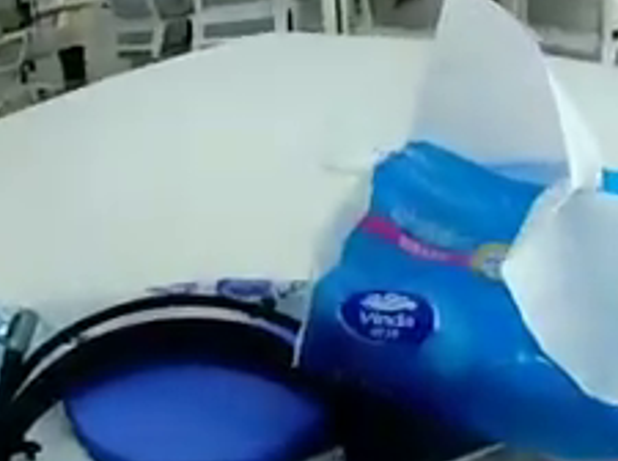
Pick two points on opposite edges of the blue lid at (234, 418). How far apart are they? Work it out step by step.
Physical size ~ 7.9 cm
Edge pixels: (77, 434), (323, 410)
Apparent size = sqrt((323 - 77)**2 + (434 - 410)**2) = 247 px
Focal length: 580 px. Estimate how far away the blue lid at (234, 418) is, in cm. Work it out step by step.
Distance = focal length * physical size / apparent size = 580 * 7.9 / 247 = 18.6 cm
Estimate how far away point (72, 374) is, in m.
0.19
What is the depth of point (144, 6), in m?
2.98
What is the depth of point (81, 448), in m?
0.17
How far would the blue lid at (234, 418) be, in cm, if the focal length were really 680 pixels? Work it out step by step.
Distance = focal length * physical size / apparent size = 680 * 7.9 / 247 = 21.7 cm
